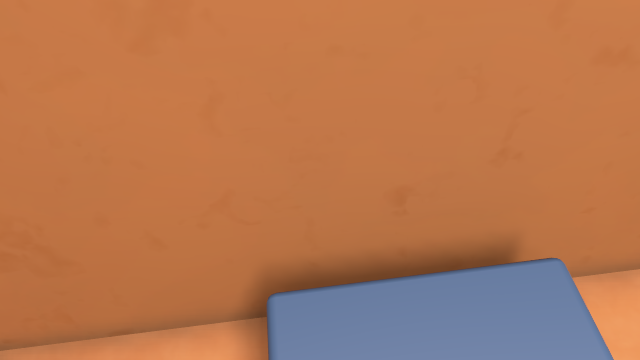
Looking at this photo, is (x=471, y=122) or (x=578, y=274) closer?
(x=471, y=122)

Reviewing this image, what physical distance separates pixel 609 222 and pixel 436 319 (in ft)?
0.802

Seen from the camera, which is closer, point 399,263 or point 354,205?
point 354,205

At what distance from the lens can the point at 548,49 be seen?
0.419 m

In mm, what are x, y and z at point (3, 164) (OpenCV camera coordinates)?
(-251, -12, 443)

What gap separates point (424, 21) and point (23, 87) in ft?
0.944

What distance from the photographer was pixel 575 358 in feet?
1.409

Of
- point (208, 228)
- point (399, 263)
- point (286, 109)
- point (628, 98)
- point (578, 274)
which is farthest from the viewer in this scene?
point (578, 274)

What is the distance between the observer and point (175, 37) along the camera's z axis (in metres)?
0.381

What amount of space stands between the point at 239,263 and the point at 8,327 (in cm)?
26.7

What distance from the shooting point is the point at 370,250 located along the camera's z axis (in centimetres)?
56.9

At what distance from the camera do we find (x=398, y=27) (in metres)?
0.393

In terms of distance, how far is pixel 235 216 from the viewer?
513 millimetres

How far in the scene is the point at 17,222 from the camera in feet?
1.606

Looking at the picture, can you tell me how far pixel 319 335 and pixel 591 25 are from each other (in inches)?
12.47

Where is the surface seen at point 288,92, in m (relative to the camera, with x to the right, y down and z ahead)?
(-0.024, -0.066, 0.422)

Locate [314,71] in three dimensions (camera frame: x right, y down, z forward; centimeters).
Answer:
(-0.4, -8.0, 41.1)

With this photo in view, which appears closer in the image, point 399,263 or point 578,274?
point 399,263

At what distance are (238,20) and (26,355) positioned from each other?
0.476 metres

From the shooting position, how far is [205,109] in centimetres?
42.5

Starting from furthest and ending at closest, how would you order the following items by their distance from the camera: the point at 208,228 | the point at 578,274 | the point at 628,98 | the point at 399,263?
the point at 578,274, the point at 399,263, the point at 208,228, the point at 628,98

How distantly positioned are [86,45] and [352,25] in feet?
0.597

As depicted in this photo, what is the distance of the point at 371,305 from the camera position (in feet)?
1.560
